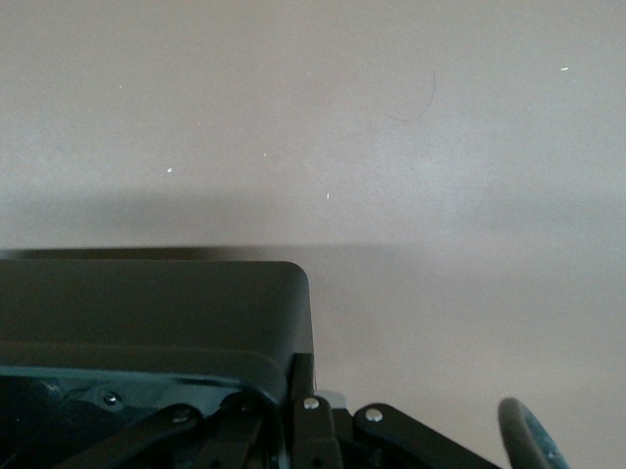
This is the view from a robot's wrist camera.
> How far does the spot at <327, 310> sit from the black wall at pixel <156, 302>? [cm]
21.0 cm
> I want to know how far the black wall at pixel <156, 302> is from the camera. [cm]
15.3 cm
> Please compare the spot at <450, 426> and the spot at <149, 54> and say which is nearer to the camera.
the spot at <149, 54>
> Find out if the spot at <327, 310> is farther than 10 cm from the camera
yes
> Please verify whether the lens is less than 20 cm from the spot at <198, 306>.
yes
